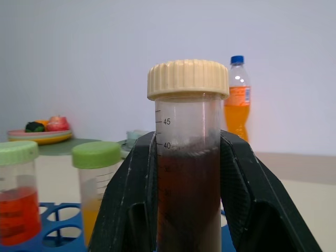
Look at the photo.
Q: Identify whichever of the brown tube at (x=188, y=157) and the point at (x=62, y=10) lies farther from the camera.
A: Of the brown tube at (x=188, y=157) and the point at (x=62, y=10), the more remote from the camera is the point at (x=62, y=10).
Q: Identify whichever of the point at (x=192, y=124) and the point at (x=14, y=146) lies farther from the camera.
A: Of the point at (x=192, y=124) and the point at (x=14, y=146), the more remote from the camera is the point at (x=14, y=146).
Q: Identify whichever of the point at (x=210, y=216) and the point at (x=244, y=121) lies farther from the camera.
A: Of the point at (x=210, y=216) and the point at (x=244, y=121), the more remote from the camera is the point at (x=244, y=121).
Q: What's the camera depth reading for the point at (x=159, y=177) in meters?
A: The point at (x=159, y=177) lies at roughly 0.084 meters from the camera.
